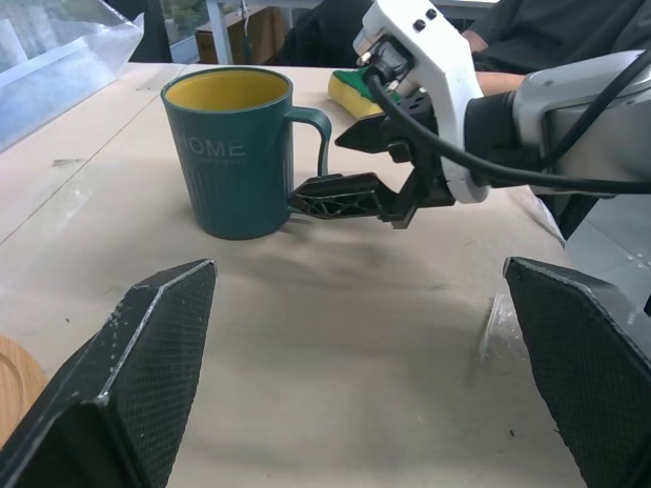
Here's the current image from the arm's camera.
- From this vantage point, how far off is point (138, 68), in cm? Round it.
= 55
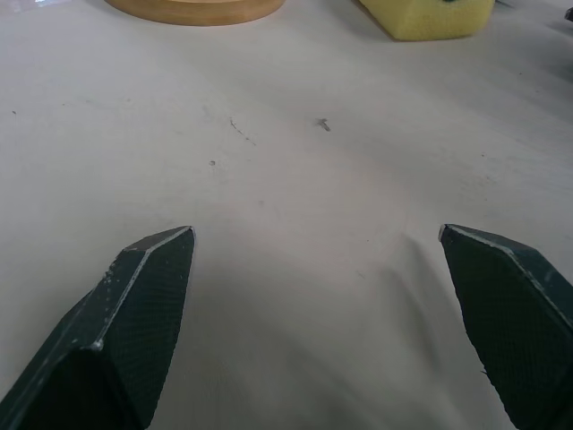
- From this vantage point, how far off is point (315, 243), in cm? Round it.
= 11
